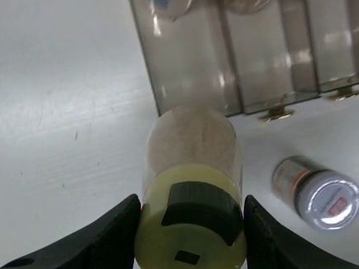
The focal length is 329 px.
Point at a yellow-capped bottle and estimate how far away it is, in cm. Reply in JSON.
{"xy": [192, 226], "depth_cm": 12.5}
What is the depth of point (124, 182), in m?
0.379
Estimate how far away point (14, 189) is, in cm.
36.3
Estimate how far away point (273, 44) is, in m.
0.369
